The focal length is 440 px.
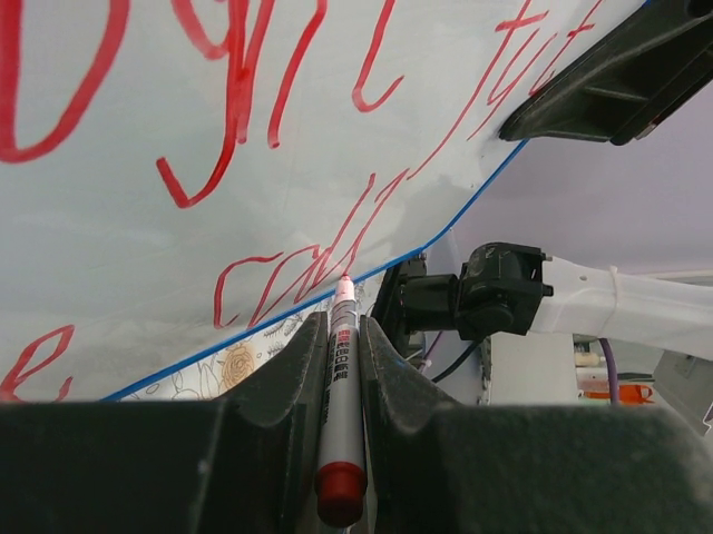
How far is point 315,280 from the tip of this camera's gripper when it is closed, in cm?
4.4

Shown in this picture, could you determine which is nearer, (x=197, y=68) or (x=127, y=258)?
(x=197, y=68)

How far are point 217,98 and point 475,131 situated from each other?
4.58 inches

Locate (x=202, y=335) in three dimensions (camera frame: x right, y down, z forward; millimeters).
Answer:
(-52, 23, 157)

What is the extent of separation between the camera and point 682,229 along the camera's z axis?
0.632m

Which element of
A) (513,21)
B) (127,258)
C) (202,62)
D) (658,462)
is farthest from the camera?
(513,21)

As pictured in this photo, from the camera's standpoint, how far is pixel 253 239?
124mm

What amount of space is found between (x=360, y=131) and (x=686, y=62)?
0.550ft

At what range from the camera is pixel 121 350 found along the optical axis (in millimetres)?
126

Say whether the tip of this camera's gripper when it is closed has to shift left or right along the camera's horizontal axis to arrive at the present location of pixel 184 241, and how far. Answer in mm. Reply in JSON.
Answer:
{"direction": "left", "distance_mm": 37}

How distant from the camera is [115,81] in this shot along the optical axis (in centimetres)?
6.0

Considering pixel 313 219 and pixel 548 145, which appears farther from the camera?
pixel 548 145

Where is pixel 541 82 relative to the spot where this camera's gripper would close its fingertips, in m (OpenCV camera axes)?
(0.076, -0.090, 0.016)

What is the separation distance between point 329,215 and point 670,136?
612 mm

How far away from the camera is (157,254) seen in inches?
3.94

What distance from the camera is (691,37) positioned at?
177 mm

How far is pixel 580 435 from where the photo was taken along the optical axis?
33mm

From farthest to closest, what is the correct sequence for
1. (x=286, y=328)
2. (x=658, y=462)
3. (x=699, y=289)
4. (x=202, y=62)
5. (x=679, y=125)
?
(x=679, y=125) → (x=699, y=289) → (x=286, y=328) → (x=202, y=62) → (x=658, y=462)

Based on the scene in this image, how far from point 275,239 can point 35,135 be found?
0.077 m

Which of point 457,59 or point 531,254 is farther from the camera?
point 531,254

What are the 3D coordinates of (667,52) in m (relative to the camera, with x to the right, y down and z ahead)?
(0.136, -0.093, 0.183)

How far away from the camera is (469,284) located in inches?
16.48

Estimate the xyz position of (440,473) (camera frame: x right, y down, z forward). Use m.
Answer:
(0.008, 0.018, 0.039)

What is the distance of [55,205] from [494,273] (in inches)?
15.13

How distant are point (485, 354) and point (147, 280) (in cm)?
82.6

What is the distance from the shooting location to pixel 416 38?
0.314 ft

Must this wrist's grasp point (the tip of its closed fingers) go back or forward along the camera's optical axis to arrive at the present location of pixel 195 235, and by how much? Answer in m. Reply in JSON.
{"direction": "back", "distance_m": 0.046}
